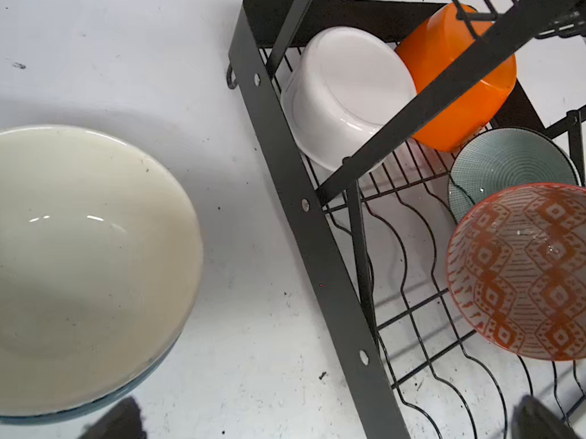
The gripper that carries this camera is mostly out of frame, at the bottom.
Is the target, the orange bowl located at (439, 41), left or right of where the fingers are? right
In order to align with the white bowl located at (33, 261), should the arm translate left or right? left
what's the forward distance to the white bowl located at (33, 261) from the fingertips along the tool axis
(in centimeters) roughly 10.2 cm
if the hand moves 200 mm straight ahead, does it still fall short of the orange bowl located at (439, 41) yes
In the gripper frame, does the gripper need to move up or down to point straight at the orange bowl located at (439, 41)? up
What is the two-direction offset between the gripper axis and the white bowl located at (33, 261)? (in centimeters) left by 14.8 cm, down by 2.9 cm
